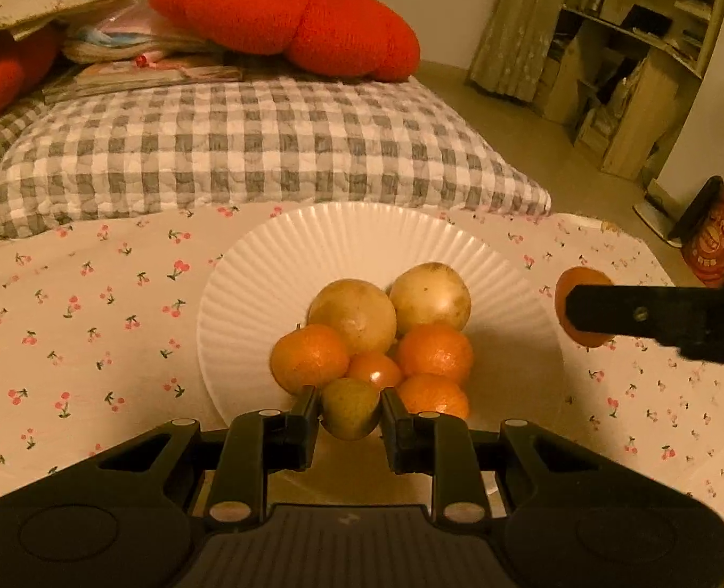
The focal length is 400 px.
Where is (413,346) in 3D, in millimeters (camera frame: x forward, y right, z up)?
(207, 27, -28)

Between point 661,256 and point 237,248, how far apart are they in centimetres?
153.9

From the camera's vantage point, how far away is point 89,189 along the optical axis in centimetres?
27.3

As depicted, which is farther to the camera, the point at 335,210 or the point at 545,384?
the point at 335,210

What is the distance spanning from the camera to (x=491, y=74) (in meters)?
1.911

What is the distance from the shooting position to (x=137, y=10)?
1.245 feet

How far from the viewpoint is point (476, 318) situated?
260 millimetres

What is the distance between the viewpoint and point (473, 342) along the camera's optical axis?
0.251m

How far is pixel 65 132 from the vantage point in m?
0.268

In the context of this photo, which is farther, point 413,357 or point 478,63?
point 478,63

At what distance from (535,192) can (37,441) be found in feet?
1.675

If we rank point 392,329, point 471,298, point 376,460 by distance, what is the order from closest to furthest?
1. point 376,460
2. point 392,329
3. point 471,298

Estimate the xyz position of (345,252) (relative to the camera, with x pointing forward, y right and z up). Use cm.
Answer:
(27.3, -1.1, 2.9)

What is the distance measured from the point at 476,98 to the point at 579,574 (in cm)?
229.5

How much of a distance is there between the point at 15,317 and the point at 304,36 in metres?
0.373

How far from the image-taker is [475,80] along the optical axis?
202.8cm

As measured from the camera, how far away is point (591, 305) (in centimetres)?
13.3

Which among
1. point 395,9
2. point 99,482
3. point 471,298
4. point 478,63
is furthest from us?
point 478,63

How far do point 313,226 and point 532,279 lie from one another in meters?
0.208

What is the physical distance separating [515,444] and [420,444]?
2.6cm

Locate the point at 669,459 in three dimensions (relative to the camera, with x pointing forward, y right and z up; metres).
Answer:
(0.226, 0.248, -0.130)

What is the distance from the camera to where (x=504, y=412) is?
0.673 feet

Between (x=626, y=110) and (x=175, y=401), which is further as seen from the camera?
(x=626, y=110)
